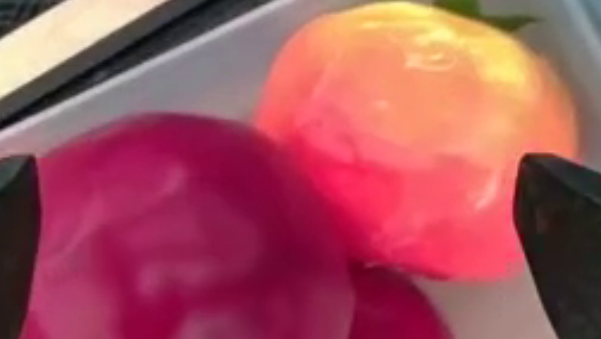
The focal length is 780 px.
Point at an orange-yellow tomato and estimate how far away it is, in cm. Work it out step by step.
Location: (409, 101)
Endpoints: (364, 259), (461, 18)
Apparent span = √((461 - 364)² + (259 - 18)²) = 260 px
True span ≈ 5.5 cm
Depth = focal length · true span / apparent span = 780 · 5.5 / 260 = 16.5 cm
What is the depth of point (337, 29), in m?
0.173
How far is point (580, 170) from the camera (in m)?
0.099
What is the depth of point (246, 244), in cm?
13.0
